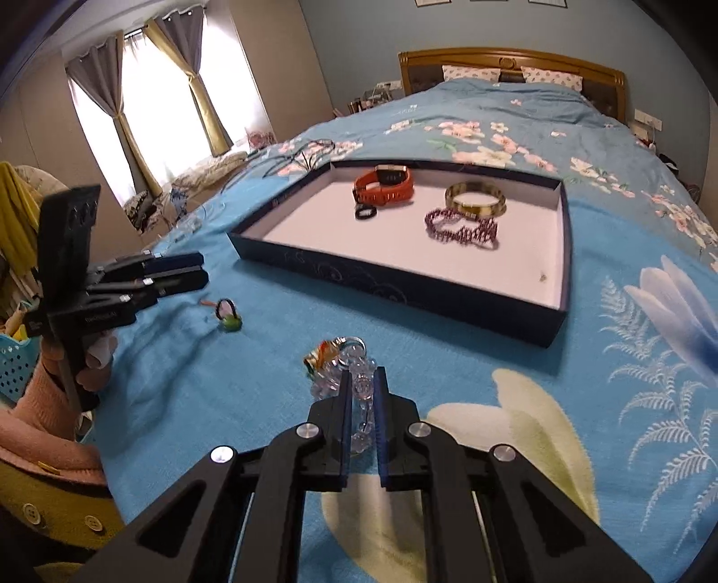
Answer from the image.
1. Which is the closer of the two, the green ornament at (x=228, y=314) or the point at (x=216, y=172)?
green ornament at (x=228, y=314)
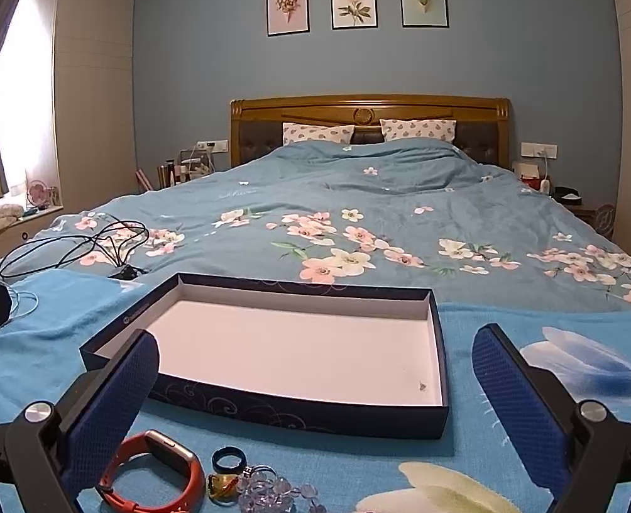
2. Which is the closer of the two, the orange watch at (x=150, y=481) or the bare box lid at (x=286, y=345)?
orange watch
